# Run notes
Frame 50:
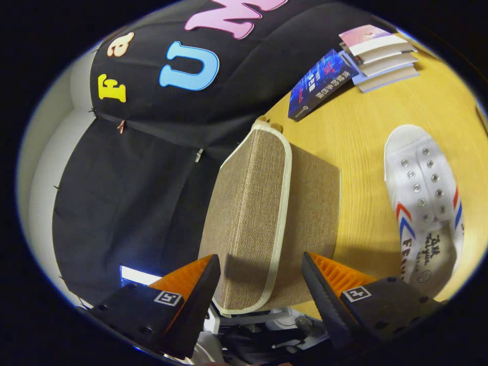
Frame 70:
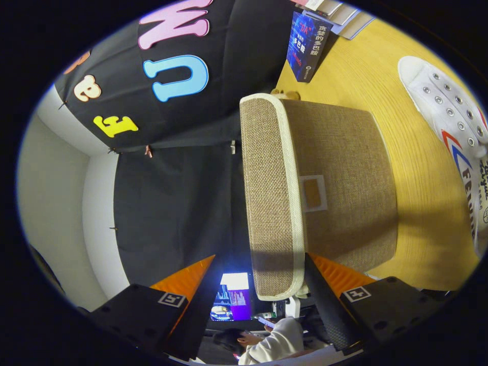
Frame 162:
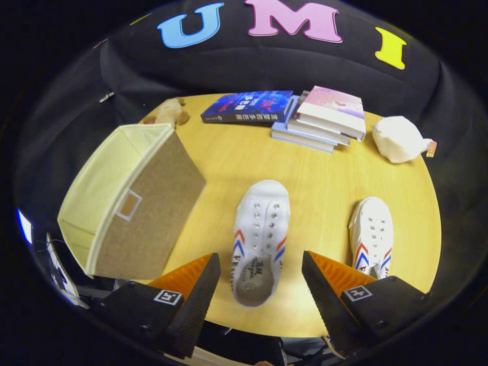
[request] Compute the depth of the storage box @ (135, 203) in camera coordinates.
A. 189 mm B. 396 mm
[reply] A.
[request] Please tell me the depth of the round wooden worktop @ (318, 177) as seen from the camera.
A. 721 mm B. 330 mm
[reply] B.
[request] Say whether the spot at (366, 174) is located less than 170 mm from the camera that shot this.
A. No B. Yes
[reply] A.
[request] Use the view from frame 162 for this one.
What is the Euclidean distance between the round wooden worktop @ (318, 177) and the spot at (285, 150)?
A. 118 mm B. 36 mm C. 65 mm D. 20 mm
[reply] A.
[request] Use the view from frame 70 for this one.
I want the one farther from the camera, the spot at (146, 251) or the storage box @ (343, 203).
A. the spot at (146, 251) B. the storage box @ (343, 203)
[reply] A.
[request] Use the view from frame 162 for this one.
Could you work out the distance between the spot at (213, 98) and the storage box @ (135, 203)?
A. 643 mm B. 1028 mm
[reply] A.
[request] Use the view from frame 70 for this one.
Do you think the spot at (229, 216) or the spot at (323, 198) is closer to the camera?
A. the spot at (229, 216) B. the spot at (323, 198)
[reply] B.
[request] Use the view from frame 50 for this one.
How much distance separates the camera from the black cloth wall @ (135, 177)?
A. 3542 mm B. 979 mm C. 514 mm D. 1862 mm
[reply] B.
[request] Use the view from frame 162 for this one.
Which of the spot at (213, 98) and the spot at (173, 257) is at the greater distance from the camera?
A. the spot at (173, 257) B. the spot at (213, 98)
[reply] B.
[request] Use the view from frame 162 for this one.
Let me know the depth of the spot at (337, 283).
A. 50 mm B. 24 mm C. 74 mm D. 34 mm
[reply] C.
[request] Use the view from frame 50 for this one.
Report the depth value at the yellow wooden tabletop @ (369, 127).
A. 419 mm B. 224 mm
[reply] B.
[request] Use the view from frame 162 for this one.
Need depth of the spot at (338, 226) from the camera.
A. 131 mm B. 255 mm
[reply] B.
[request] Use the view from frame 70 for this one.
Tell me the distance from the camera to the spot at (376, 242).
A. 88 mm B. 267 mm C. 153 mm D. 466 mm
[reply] C.
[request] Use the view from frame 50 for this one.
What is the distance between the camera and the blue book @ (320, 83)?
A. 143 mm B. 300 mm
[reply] B.
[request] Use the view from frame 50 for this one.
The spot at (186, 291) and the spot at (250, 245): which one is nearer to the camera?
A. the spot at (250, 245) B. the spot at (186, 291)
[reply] B.
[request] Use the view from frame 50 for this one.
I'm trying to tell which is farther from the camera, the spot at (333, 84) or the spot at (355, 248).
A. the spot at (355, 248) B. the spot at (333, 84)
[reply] B.
